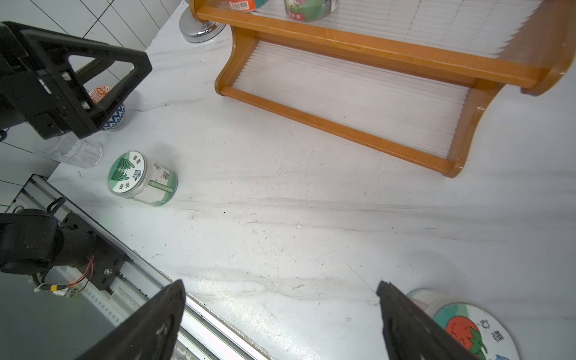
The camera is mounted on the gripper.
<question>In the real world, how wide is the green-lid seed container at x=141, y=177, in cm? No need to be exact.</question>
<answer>Something like 7 centimetres.</answer>
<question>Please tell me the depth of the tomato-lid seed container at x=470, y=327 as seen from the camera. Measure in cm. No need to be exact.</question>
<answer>21 centimetres or so.</answer>
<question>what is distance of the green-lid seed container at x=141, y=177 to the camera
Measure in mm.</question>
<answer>Estimated at 356 millimetres.</answer>
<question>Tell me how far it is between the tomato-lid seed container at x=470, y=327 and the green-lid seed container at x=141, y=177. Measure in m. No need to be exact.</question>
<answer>About 0.49 metres, straight-line.</answer>
